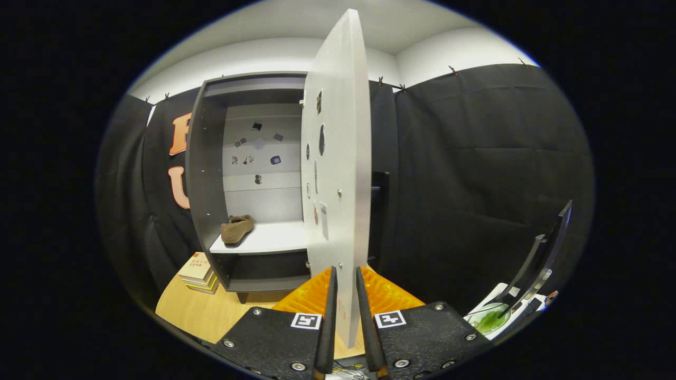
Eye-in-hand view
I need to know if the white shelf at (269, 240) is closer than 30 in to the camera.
Yep
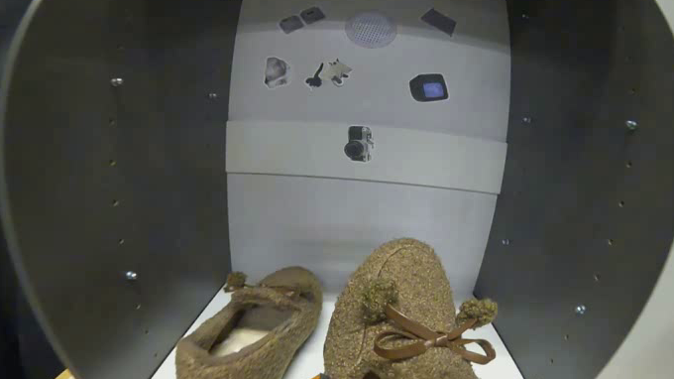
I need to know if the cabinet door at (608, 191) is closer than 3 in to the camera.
Nope
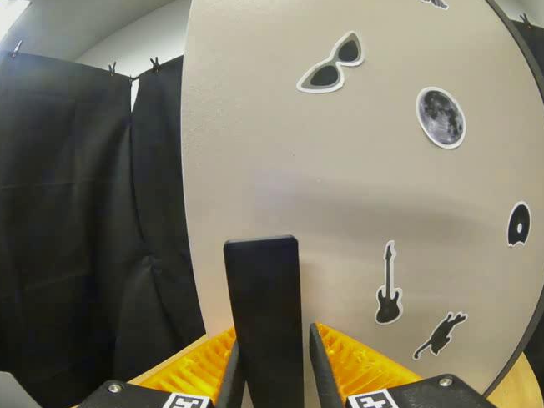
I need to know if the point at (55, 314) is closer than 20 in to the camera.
Nope
